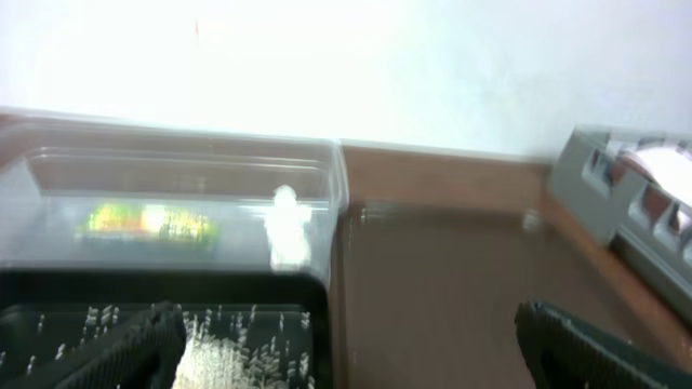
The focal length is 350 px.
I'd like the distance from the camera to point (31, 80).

Somewhere near 54.4 cm.

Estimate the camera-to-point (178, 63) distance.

The depth is 53.8 cm.

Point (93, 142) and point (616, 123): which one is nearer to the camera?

Point (93, 142) sits closer.

